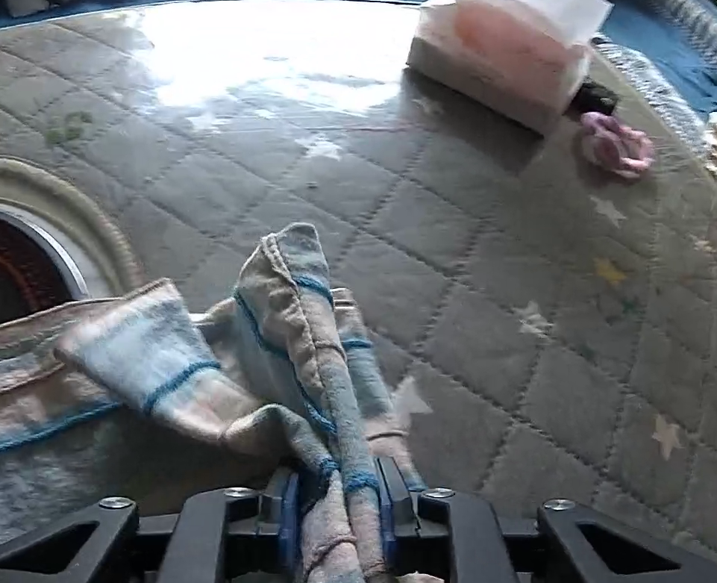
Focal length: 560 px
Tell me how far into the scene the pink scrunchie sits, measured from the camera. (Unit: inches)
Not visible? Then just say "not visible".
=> approx. 14.8 inches
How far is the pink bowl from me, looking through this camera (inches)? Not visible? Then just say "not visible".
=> not visible
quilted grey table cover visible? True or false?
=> true
